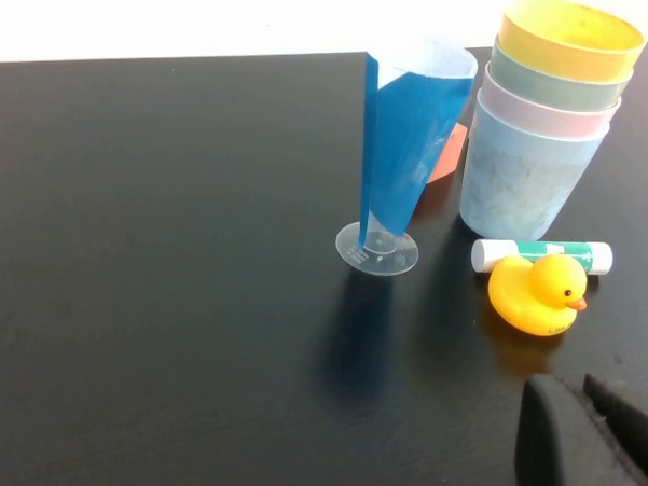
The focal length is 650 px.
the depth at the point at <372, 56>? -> 33.7 cm
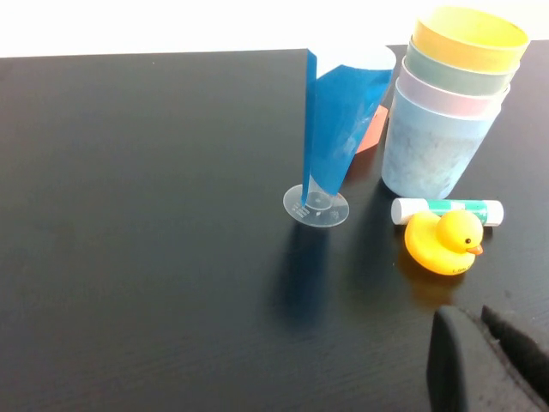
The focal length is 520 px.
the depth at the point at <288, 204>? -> 42.4 cm
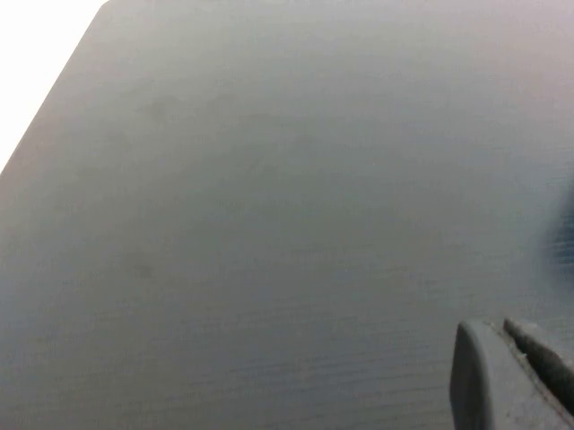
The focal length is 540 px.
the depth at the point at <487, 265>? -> 23.1 cm
